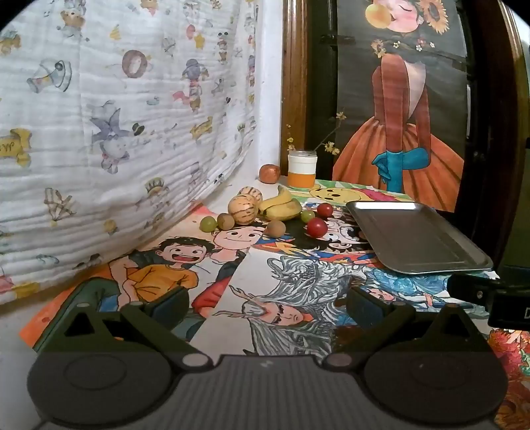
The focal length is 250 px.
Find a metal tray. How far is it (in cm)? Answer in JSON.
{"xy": [407, 235], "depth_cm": 38.9}
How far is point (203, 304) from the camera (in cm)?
21.7
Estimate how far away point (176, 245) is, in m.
0.325
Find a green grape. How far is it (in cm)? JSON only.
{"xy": [208, 224], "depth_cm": 37.6}
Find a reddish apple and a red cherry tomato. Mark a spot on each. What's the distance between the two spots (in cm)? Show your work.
Reddish apple: pixel (269, 172), depth ≈ 71.3 cm
Red cherry tomato: pixel (317, 227), depth ≈ 36.9 cm
Difference in the image plane ≈ 18.0 cm
Depth difference = 71.3 − 36.9 = 34.4 cm
Straight-line distance = √(difference in the image plane² + depth difference²) = √(18.0² + 34.4²) = 38.8 cm
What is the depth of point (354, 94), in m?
0.819
